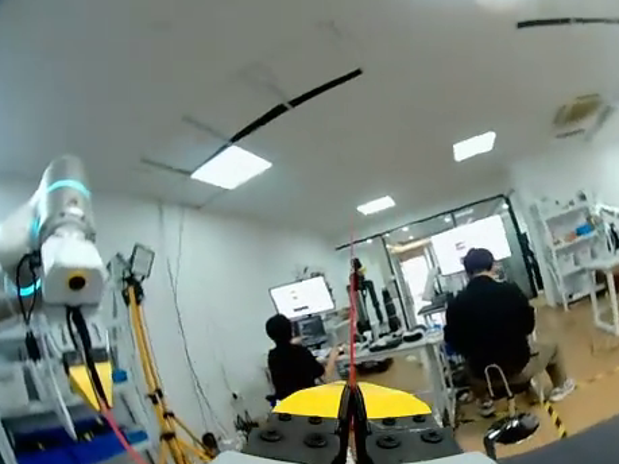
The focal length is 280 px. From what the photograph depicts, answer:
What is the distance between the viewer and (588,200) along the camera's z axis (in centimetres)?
280.1

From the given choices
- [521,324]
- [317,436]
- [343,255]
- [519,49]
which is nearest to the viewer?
[317,436]

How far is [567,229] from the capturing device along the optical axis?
3070mm

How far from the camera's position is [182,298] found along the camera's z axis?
2644mm

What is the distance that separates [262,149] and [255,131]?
300mm

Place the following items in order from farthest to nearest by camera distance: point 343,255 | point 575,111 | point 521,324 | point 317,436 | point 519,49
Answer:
point 343,255 → point 575,111 → point 519,49 → point 521,324 → point 317,436

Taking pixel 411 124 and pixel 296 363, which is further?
pixel 411 124

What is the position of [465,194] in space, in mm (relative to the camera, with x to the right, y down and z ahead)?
(3019, -794, 4941)

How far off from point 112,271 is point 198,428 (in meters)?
1.635

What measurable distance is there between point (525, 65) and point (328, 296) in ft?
9.328

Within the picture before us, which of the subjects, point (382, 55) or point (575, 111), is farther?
point (575, 111)

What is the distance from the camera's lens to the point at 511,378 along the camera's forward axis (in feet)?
3.639

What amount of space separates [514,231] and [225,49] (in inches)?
214.09

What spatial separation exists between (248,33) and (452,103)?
1.950 m

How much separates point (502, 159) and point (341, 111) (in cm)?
311.2

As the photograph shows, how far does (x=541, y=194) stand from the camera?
3425 millimetres

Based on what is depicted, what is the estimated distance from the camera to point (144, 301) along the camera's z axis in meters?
2.234

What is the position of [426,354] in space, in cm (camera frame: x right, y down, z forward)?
(80.4, 84.8, 172.8)

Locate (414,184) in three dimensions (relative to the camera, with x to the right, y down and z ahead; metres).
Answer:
(1.643, -0.788, 4.260)

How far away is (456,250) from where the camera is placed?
2.020 meters

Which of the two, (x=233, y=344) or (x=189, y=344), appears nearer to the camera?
(x=189, y=344)

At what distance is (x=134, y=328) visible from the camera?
5.223 feet

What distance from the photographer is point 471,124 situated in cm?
265.0
